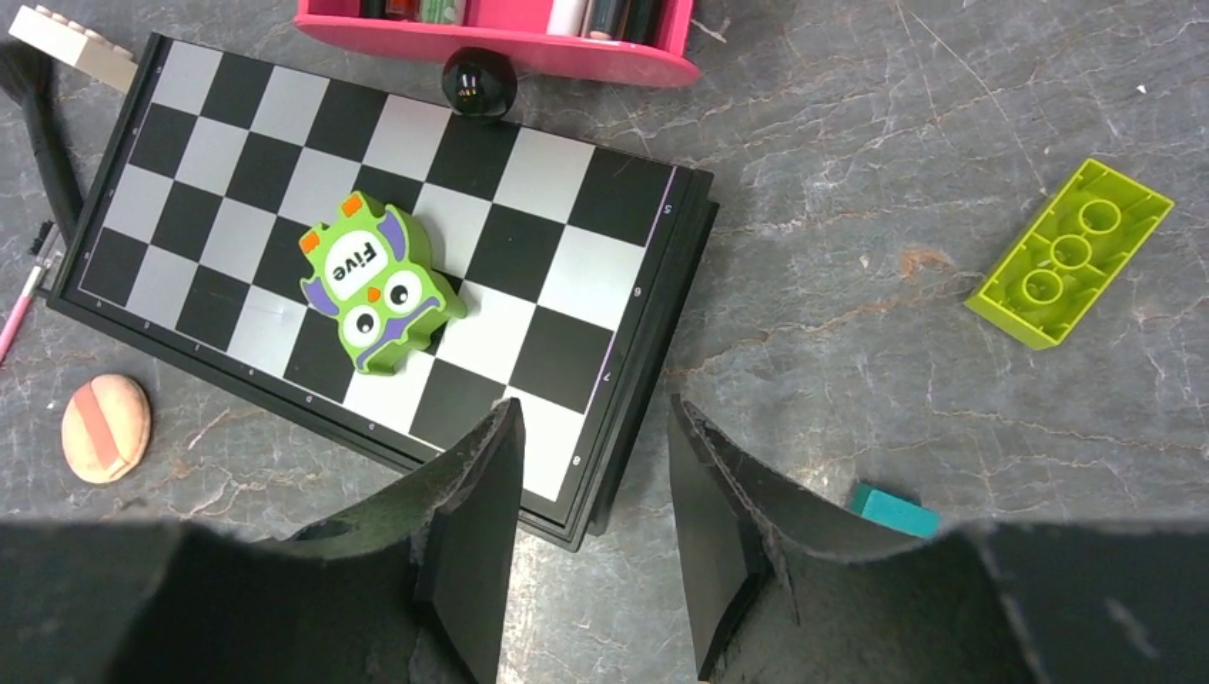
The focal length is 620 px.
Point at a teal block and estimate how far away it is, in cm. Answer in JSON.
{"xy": [894, 509], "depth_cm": 22.2}
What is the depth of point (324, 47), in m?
0.346
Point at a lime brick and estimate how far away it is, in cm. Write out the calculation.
Position in the image: (1067, 252)
Edges: (1031, 222), (1108, 286)
Size in pixels = √((1108 − 1031)² + (286 − 222)²) = 100 px
Actual size ≈ 3.4 cm
Distance = focal length × actual size ÷ size in pixels = 620 × 3.4 ÷ 100 = 21.1 cm
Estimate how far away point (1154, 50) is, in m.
0.242
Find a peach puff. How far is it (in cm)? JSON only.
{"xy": [104, 426], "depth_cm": 33.8}
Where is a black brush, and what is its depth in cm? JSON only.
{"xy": [43, 143], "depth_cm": 38.0}
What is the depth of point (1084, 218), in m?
0.230
